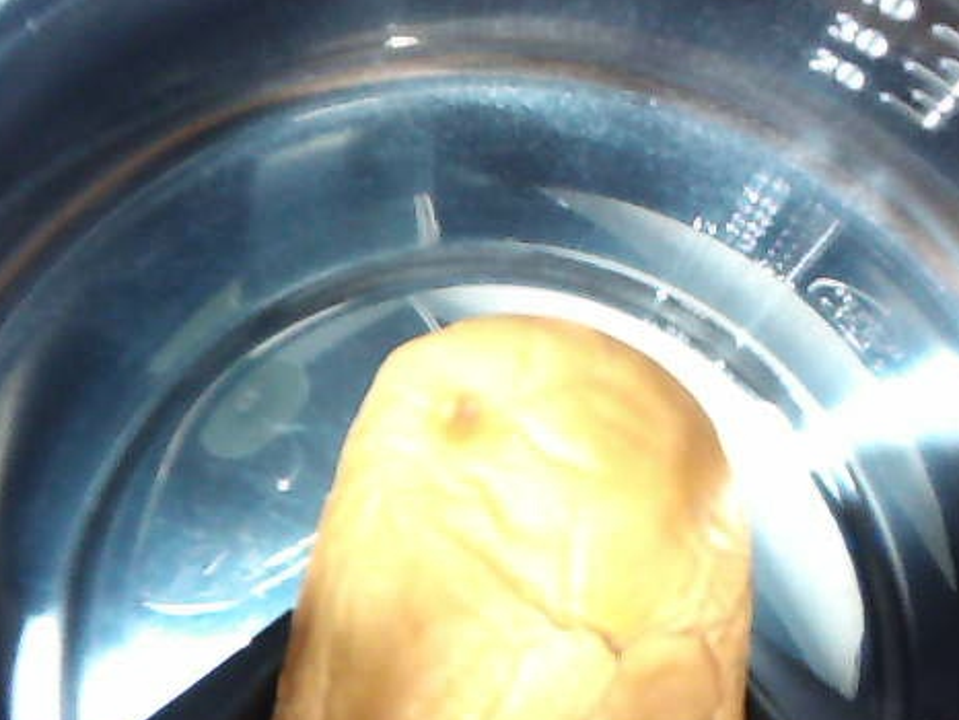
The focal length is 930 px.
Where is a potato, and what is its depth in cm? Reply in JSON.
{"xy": [511, 622], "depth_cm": 8.1}
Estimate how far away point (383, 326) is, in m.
0.154
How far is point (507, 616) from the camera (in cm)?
8.1
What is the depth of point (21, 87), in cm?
11.6
